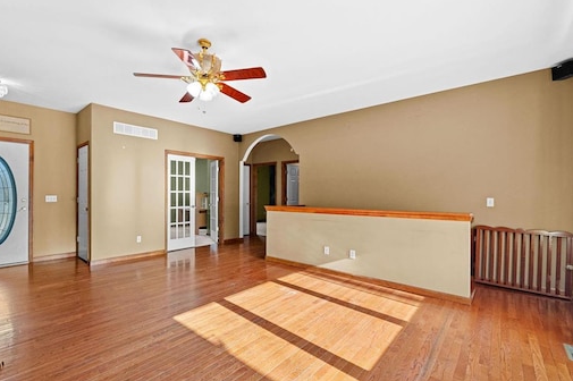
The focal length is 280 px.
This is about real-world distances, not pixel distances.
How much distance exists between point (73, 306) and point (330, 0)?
12.8 feet

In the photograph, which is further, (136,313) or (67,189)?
(67,189)

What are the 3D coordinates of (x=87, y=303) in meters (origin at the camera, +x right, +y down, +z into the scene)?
(-2.26, 1.28, 2.98)

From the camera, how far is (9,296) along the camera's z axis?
10.1 ft

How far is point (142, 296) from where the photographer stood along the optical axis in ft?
10.6

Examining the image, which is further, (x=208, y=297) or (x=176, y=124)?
(x=176, y=124)

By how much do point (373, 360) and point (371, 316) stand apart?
761mm

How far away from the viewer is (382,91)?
431cm

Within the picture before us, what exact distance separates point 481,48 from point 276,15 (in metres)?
2.23

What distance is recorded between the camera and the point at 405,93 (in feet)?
14.6

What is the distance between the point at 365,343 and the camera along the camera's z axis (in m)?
2.43

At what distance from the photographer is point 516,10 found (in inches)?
99.0

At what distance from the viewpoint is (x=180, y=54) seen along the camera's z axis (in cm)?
232

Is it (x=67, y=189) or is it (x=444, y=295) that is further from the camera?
(x=67, y=189)

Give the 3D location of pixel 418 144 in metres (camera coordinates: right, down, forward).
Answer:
(2.02, -0.72, 4.62)

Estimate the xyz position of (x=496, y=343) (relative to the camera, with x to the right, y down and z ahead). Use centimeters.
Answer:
(173, 127, 252)

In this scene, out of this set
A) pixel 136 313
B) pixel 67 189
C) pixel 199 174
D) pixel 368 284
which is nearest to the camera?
pixel 136 313

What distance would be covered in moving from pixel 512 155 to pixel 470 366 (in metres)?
2.93

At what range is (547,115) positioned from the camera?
12.3ft

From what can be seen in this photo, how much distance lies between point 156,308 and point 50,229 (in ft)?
11.3

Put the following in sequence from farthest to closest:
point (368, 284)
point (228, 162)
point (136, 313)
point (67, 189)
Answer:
point (228, 162), point (67, 189), point (368, 284), point (136, 313)

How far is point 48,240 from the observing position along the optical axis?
4.70 m

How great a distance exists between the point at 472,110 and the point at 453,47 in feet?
4.77
